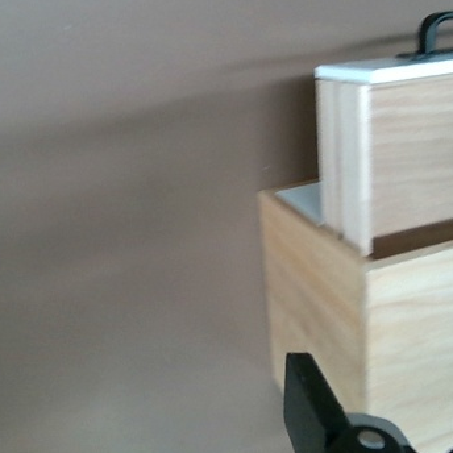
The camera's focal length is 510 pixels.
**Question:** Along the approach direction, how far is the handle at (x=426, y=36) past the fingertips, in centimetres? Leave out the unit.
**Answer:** 26.1

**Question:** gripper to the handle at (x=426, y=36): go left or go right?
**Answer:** right

